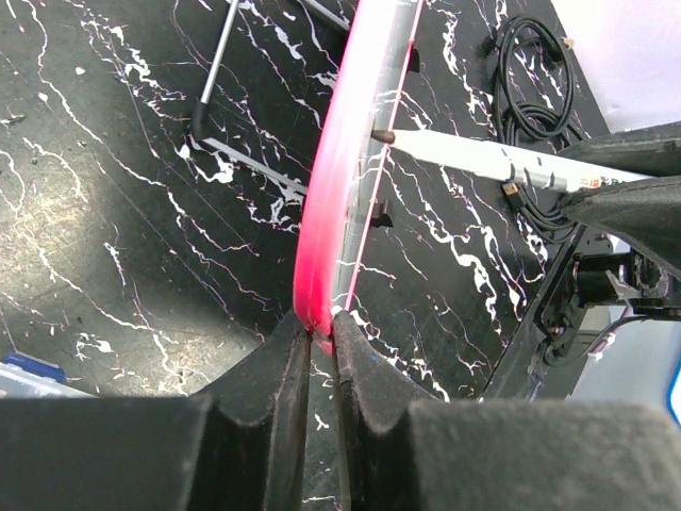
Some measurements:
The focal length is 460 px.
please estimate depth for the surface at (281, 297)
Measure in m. ~0.33 m
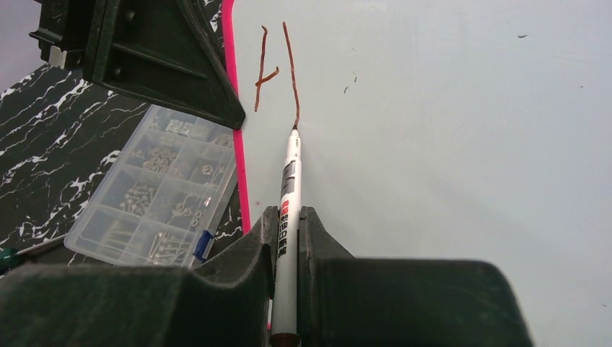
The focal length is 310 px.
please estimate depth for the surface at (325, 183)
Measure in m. ~0.21 m
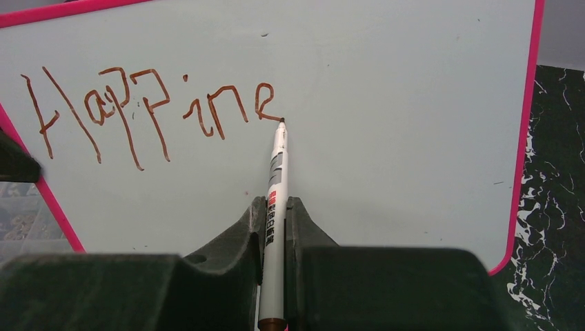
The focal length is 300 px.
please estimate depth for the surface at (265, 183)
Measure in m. ~0.21 m
